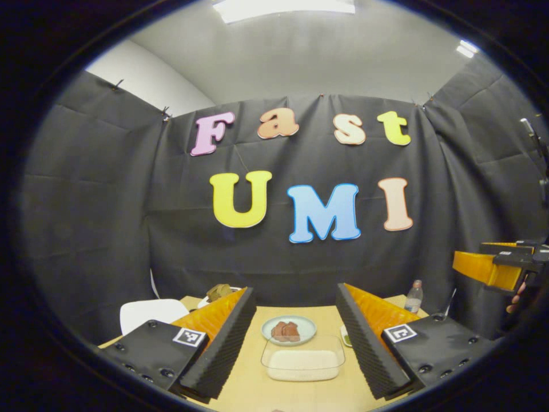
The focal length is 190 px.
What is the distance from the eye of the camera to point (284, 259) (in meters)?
0.925

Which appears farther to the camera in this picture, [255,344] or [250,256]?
[250,256]

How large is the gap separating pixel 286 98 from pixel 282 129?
12.10 inches

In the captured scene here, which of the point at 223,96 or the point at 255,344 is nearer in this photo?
the point at 255,344

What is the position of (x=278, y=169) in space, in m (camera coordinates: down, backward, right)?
(-0.226, -0.965, 0.018)

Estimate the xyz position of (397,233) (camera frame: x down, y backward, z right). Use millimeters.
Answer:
(160, -761, 615)

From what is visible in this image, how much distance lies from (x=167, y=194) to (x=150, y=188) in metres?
0.192

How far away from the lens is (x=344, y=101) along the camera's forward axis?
930mm

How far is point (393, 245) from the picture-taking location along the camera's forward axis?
0.757 meters

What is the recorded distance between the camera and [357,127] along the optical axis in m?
0.889

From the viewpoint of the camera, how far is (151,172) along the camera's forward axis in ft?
3.611

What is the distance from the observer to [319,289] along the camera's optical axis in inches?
34.39

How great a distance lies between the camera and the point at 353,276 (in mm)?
819

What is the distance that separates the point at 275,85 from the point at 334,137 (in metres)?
2.035

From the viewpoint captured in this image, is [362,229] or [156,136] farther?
[156,136]

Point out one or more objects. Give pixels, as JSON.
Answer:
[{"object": "water bottle", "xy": [414, 297]}, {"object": "white chair", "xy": [147, 312]}]

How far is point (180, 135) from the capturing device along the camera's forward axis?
1.116 meters

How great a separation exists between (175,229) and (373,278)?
1.165 metres
